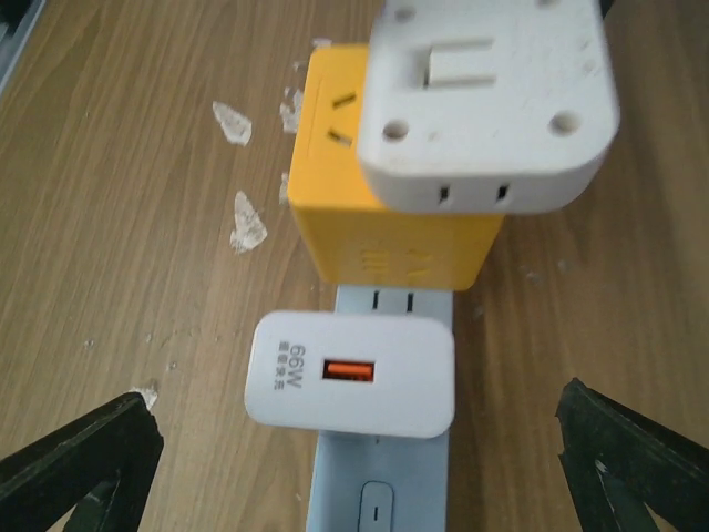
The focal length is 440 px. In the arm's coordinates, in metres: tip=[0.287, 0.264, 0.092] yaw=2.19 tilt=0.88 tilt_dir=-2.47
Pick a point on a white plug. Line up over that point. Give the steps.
White plug: at (358, 374)
Going straight down, the gripper lands at: (359, 418)
Error right in the picture: about 0.000 m
Error up in the picture: about 0.010 m
Picture right, in the arm's axes = (cos(yaw), sin(yaw)) = (cos(2.19), sin(2.19)) = (-0.580, 0.814)
Picture up, in the arm's axes = (-sin(yaw), cos(yaw)) = (-0.814, -0.580)
Move = error right * picture right + error up * picture up = 0.000 * (-0.580, 0.814) + 0.010 * (-0.814, -0.580) = (-0.008, -0.006) m
New position = tip + move = (0.287, 0.264) + (-0.008, -0.006) = (0.279, 0.258) m
Distance to move = sqrt((-0.008)^2 + (-0.006)^2) = 0.010 m
Already lined up (within 0.02 m)? 0.010 < 0.02, so yes
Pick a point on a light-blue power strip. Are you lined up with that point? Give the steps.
Light-blue power strip: at (374, 484)
Going straight down, the gripper lands at: (359, 418)
Error right in the picture: about 0.002 m
Error up in the picture: about -0.016 m
Picture right, in the arm's axes = (cos(yaw), sin(yaw)) = (cos(2.19), sin(2.19)) = (-0.580, 0.814)
Picture up, in the arm's axes = (-sin(yaw), cos(yaw)) = (-0.814, -0.580)
Move = error right * picture right + error up * picture up = 0.002 * (-0.580, 0.814) + (-0.016) * (-0.814, -0.580) = (0.012, 0.011) m
New position = tip + move = (0.287, 0.264) + (0.012, 0.011) = (0.299, 0.275) m
Distance to move = sqrt(0.012^2 + 0.011^2) = 0.016 m
Lined up (within 0.02 m)? 0.016 < 0.02, so yes
